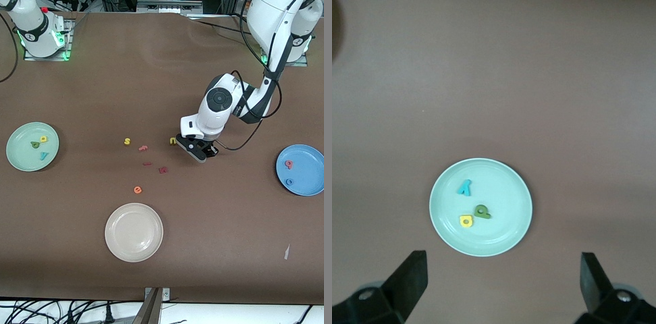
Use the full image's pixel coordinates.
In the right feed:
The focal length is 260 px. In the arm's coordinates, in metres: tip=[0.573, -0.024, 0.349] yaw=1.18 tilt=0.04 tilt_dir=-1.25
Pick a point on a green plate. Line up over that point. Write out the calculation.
Green plate: pixel (508, 233)
Where the gripper would land: (521, 168)
Error right in the image ≈ -0.027 m
Error up in the image ≈ -0.131 m
Image right, in the arm's axes = (cos(yaw), sin(yaw)) = (cos(1.18), sin(1.18)) = (0.381, 0.925)
Image up, in the arm's axes = (-sin(yaw), cos(yaw)) = (-0.925, 0.381)
Move = error right × image right + error up × image up = -0.027 × (0.381, 0.925) + (-0.131) × (-0.925, 0.381) = (0.111, -0.075) m
Target = tip + move = (0.573, -0.024) + (0.111, -0.075) = (0.684, -0.099) m
Length of the move = √(0.111² + (-0.075)²) = 0.134 m
Lined up before the move (within 0.02 m)? 0.134 ≥ 0.02, so no
